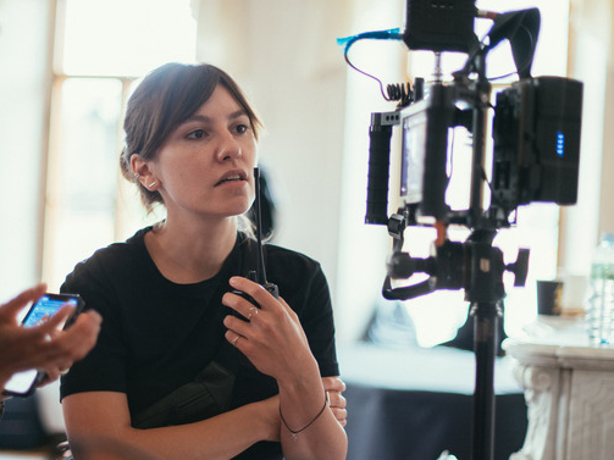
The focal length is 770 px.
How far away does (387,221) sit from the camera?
1.46 m

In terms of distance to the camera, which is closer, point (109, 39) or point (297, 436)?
point (297, 436)

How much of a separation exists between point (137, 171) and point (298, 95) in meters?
2.79

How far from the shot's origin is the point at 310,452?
1.32m

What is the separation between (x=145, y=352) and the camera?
1356 mm

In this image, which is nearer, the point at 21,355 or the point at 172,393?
the point at 21,355

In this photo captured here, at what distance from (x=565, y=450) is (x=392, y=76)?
2728 mm

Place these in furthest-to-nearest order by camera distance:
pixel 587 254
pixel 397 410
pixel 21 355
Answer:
pixel 587 254 > pixel 397 410 > pixel 21 355

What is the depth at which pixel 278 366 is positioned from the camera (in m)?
1.24

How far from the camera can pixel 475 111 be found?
1.22 m

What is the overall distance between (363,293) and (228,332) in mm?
3170

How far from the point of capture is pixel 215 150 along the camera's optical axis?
146 centimetres

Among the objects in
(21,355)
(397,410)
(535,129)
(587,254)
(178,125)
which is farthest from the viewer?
(587,254)

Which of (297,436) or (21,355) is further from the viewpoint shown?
(297,436)

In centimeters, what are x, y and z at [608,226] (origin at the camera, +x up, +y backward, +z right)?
(2, -409, 157)

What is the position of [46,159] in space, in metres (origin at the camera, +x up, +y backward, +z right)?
(0.46, -4.91, -1.70)

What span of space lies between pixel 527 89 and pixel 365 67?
328 centimetres

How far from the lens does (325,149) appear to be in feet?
13.9

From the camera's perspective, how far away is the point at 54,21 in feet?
16.0

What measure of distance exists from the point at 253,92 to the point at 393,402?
1.96 meters

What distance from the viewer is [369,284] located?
444 cm

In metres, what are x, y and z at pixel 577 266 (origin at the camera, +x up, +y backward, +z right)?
(-0.20, -4.31, 1.49)

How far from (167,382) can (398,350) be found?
2.80 metres
